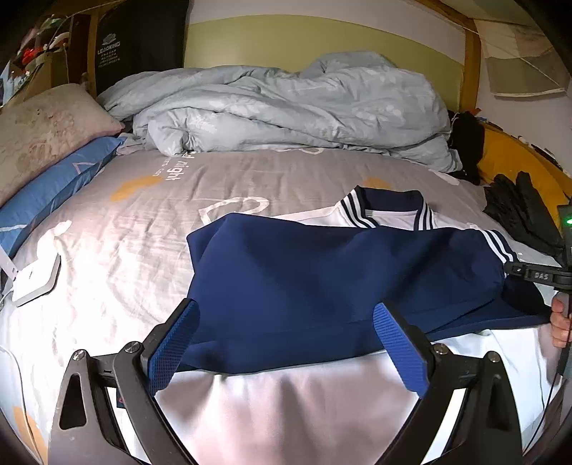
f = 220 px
Tell me the distance from the viewpoint to the spot at (447, 235).
11 in
Depth of the jacket seen at (322, 283) from the viewer? (Use unknown if it's out of view.)
9 in
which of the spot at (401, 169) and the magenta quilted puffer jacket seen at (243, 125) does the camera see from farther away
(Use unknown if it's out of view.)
unknown
What's the depth of the spot at (325, 189) in this frame?
17 in
Depth estimate for the bed seen at (143, 221), please. (Use unknown if it's out of view.)
13 in
